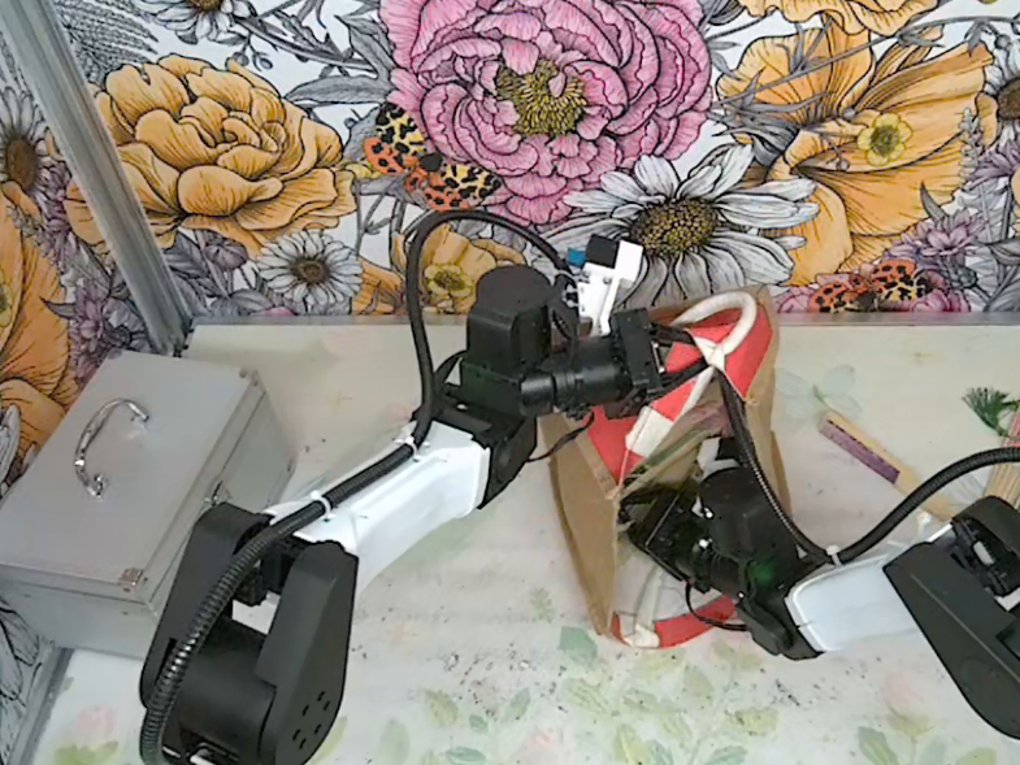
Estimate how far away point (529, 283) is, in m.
0.729
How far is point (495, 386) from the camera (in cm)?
73.6
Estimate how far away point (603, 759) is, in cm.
88.8
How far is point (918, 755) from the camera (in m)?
0.889
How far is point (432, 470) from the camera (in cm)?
64.8
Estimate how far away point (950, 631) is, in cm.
58.0
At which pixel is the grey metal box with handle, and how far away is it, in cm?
(166, 434), 92.5 cm
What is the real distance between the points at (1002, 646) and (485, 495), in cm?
35.3
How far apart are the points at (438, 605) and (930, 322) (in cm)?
72.4
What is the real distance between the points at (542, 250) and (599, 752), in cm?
45.1
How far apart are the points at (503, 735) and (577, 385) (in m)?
0.349
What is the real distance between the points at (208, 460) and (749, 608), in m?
0.506
